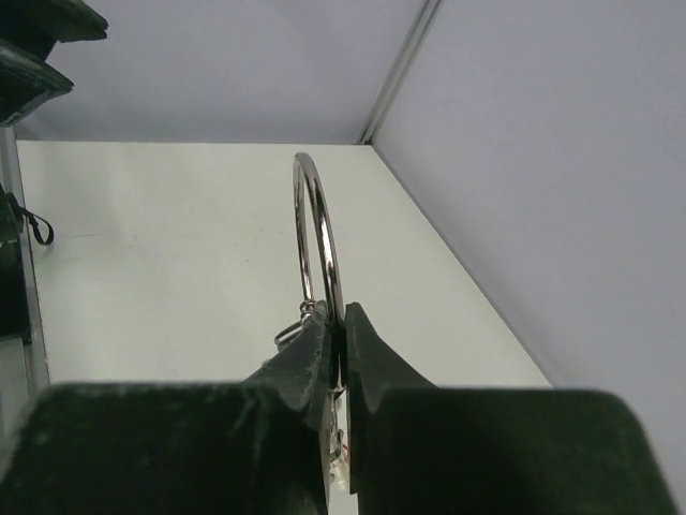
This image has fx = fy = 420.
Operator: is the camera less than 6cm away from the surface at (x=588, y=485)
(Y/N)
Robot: Y.
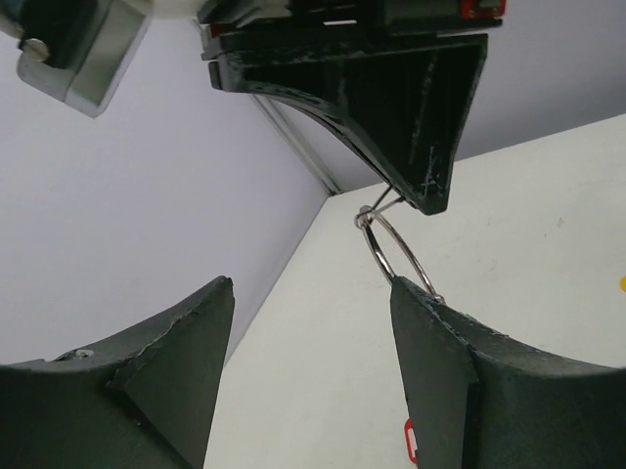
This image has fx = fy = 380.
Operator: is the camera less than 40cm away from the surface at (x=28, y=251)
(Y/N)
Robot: N.
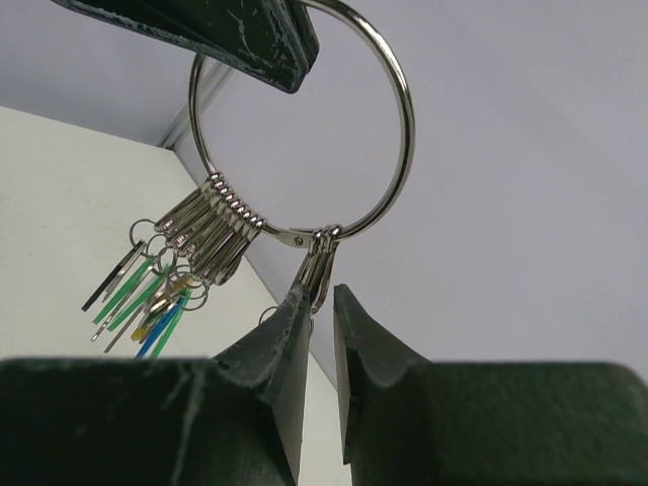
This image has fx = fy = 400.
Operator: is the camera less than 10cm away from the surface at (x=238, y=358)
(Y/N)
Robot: Y.
